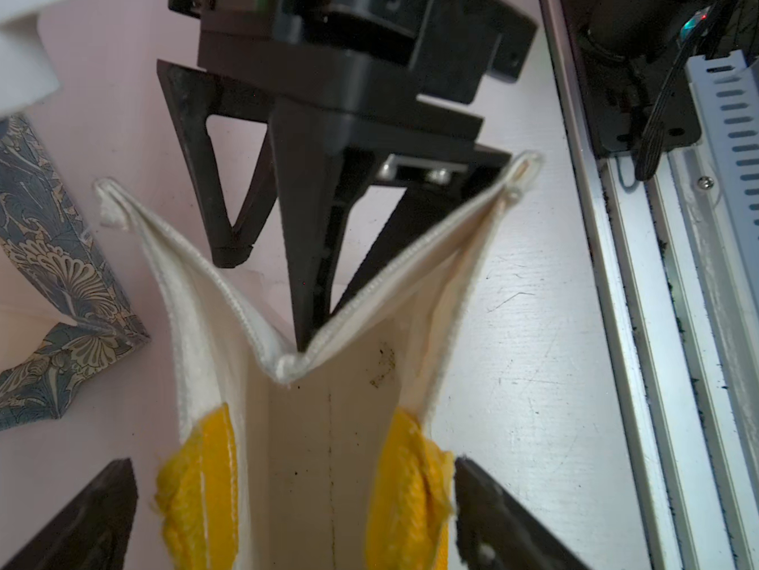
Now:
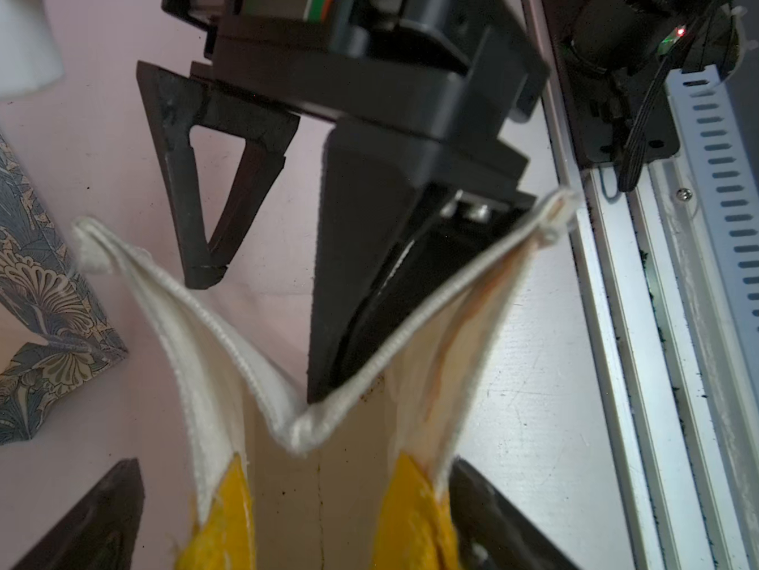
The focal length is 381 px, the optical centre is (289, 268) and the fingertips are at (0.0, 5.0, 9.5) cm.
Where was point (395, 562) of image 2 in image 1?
[387, 495]
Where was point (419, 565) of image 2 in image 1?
[406, 493]
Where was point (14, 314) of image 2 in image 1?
[46, 297]
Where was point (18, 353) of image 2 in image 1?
[50, 333]
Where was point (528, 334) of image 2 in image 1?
[541, 323]
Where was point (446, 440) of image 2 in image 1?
[431, 385]
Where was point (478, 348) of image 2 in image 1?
[457, 300]
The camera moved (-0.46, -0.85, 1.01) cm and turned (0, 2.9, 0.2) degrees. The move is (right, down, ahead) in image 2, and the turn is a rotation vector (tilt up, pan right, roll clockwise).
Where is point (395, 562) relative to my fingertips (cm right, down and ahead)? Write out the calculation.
Same point in image 1: (387, 495)
Lens distortion: small
With the camera's turn undone = (387, 495) rotated by (0, -2.9, -0.2) degrees = (367, 492)
Shift in y = 492 - 562 = -70 px
Pixels from centre = 492 - 268 = 224 px
Depth = (focal length * move down - pixels from centre * move ahead) / shift = (381 * (-0.85) - 224 * 1.01) / (-70) = (-323.85 - 226.24) / (-70) = -550.09 / (-70) = 7.9 cm
Right of the camera: about 2.2 cm
Down from the camera: about 5.7 cm
Offset = (right, down, depth) - fingertips = (2.2, 5.7, 7.9) - (0.0, 5.0, 9.5) = (2.2, 0.7, -1.6) cm
Between the fingers? maybe
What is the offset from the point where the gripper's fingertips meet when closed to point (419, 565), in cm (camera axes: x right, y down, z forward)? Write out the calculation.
Same point in image 1: (406, 493)
Lens distortion: small
With the camera's turn undone = (406, 493) rotated by (0, -2.9, -0.2) degrees = (386, 489)
Shift in y = 489 - 565 = -76 px
Pixels from centre = 489 - 268 = 221 px
Depth = (focal length * move down - pixels from centre * move ahead) / shift = (381 * (-0.85) - 221 * 1.01) / (-76) = (-323.85 - 223.21) / (-76) = -547.06 / (-76) = 7.2 cm
Right of the camera: about 2.5 cm
Down from the camera: about 5.3 cm
Offset = (right, down, depth) - fingertips = (2.5, 5.3, 7.2) - (0.0, 5.0, 9.5) = (2.5, 0.3, -2.3) cm
Between the fingers? maybe
